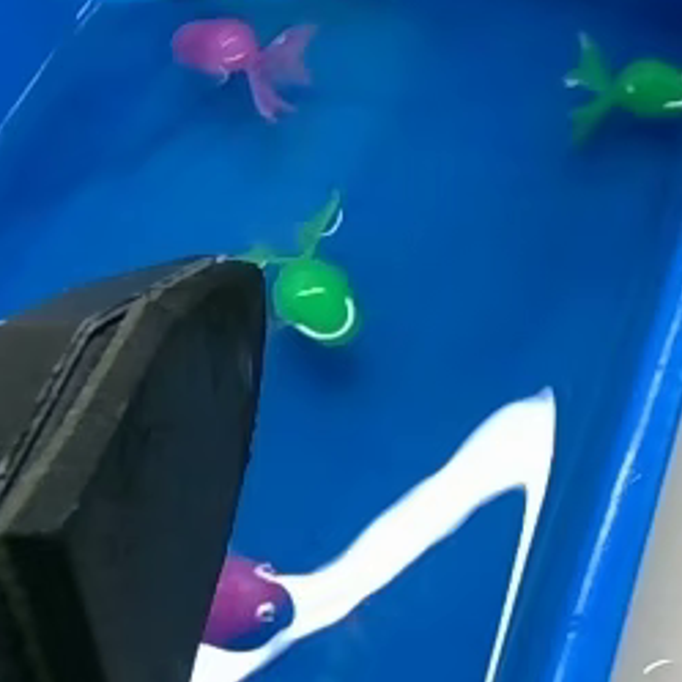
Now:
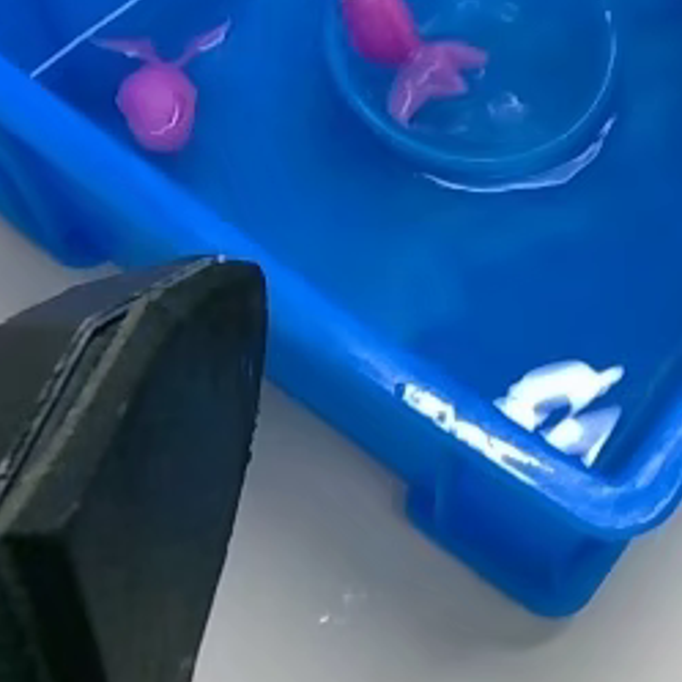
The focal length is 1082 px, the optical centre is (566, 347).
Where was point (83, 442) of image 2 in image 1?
on the gripper
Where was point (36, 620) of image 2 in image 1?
on the gripper
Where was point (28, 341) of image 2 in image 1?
on the gripper
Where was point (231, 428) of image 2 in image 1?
on the gripper
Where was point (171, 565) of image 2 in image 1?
on the gripper
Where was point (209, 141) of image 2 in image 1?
out of view
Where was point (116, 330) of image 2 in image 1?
on the gripper
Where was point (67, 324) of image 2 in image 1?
on the gripper
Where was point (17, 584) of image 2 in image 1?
on the gripper
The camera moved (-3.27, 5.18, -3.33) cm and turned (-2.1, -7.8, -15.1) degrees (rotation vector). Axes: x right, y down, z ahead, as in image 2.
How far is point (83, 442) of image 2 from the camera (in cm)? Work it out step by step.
Same point in image 1: it moves with the camera, so can't triangulate
Estimated depth ≈ 6.2 cm
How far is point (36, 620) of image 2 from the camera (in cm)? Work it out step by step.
Same point in image 1: it moves with the camera, so can't triangulate
Estimated depth ≈ 5.9 cm
